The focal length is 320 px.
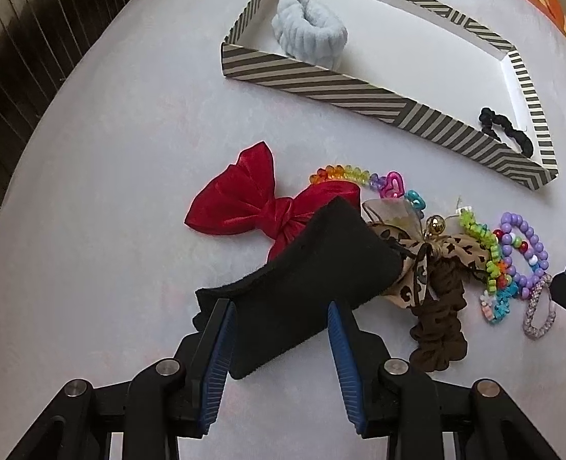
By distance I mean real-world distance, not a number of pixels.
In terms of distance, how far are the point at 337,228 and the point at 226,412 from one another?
0.12 meters

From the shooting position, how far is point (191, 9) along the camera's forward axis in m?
0.26

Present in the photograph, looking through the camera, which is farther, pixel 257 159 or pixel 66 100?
pixel 66 100

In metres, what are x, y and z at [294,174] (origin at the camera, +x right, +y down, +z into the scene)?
(0.008, -0.038, 0.214)

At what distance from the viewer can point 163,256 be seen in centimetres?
18.5

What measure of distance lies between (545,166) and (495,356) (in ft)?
0.65

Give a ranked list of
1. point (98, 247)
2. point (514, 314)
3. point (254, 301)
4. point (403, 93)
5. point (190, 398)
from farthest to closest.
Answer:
point (403, 93)
point (514, 314)
point (98, 247)
point (254, 301)
point (190, 398)

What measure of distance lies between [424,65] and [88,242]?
0.35m

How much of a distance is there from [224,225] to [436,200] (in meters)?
0.16

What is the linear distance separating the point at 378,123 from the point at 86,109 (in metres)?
0.24

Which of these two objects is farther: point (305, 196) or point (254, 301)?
point (305, 196)

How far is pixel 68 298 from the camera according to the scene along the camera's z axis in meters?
0.17

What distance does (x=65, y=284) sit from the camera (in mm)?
169

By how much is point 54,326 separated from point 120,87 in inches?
7.58

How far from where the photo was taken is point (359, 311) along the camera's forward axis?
7.50 inches

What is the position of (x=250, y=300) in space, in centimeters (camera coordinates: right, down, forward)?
(-1.6, 3.5, 15.4)

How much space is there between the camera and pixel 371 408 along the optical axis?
0.07 m

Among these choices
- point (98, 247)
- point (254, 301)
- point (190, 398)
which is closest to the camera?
point (190, 398)

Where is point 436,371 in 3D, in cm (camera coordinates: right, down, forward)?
(10.6, 9.8, 18.3)

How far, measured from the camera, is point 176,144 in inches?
8.26

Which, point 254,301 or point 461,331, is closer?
point 254,301

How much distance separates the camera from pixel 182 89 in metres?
0.23

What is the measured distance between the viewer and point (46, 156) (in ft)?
0.63
